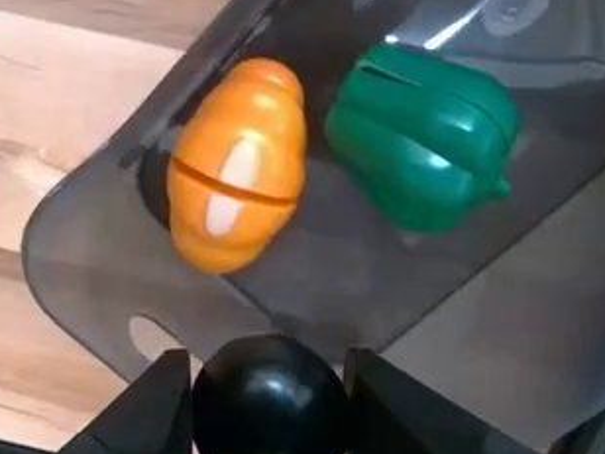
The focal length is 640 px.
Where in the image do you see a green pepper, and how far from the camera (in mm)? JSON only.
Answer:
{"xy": [419, 132], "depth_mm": 185}

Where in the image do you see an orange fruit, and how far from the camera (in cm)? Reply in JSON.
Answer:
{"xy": [240, 158], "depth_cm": 19.3}

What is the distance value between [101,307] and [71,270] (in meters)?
0.02

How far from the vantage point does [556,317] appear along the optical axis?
253 mm

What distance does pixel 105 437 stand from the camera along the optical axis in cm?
7.0

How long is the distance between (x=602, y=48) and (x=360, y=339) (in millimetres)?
129

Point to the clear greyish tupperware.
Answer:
(556, 171)

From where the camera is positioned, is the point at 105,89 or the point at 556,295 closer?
the point at 105,89

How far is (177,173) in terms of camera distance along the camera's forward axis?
199 mm

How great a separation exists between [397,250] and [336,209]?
0.091 ft

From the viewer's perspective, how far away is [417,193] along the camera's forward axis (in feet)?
0.62

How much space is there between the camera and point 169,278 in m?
0.24

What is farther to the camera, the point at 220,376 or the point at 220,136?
the point at 220,136

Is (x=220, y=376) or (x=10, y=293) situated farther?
(x=10, y=293)

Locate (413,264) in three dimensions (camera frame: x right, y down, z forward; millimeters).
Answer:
(40, 14, 245)

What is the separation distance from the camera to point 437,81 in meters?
0.19

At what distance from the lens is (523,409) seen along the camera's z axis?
0.27 m

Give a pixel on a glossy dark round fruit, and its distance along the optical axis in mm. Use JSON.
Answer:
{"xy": [266, 407], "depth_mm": 89}

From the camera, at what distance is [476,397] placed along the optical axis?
0.26 metres

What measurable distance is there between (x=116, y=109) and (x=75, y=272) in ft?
0.22

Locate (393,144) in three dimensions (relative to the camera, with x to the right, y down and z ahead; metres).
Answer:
(0.025, -0.023, 0.187)
